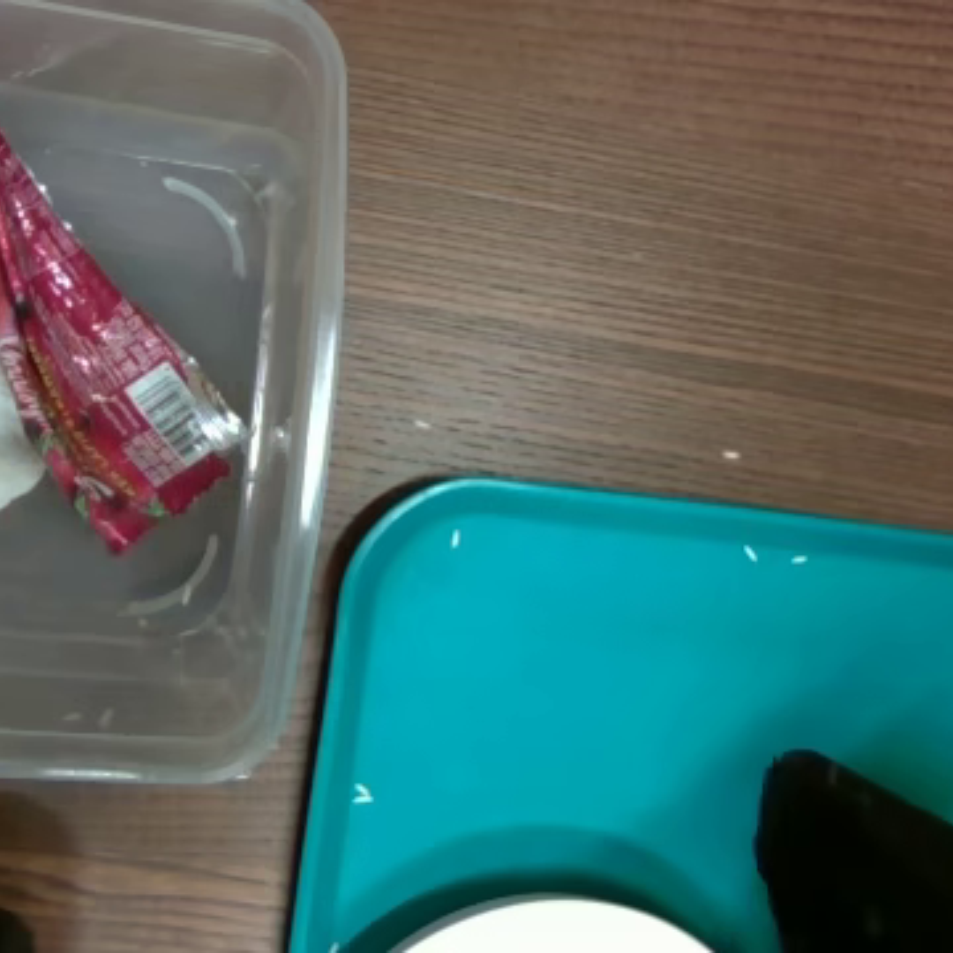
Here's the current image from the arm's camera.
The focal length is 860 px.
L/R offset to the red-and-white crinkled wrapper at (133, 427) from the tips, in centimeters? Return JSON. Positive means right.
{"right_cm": -7.1}
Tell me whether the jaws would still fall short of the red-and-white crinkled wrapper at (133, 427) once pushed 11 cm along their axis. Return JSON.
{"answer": true}
